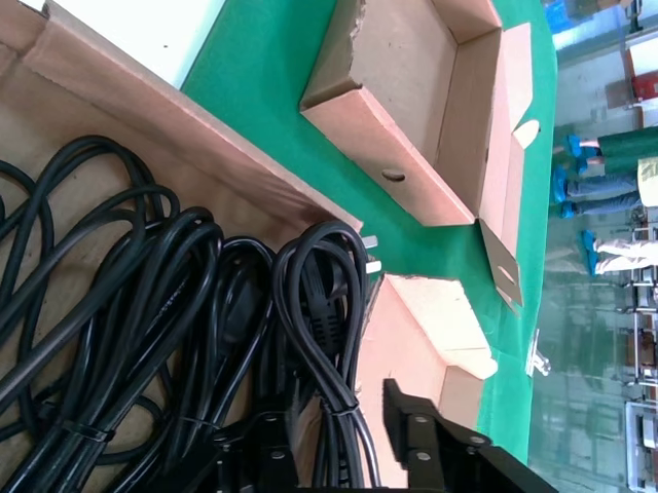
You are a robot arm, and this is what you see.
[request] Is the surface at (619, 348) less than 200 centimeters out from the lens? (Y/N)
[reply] N
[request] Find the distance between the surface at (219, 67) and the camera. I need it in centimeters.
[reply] 23.9 centimeters
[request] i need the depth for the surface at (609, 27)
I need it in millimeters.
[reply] 4519 millimeters
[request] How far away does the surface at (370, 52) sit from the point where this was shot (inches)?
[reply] 13.5 inches
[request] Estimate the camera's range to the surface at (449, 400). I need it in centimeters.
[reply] 37.9 centimeters
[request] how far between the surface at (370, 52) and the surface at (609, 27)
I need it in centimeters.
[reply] 571.6 centimeters
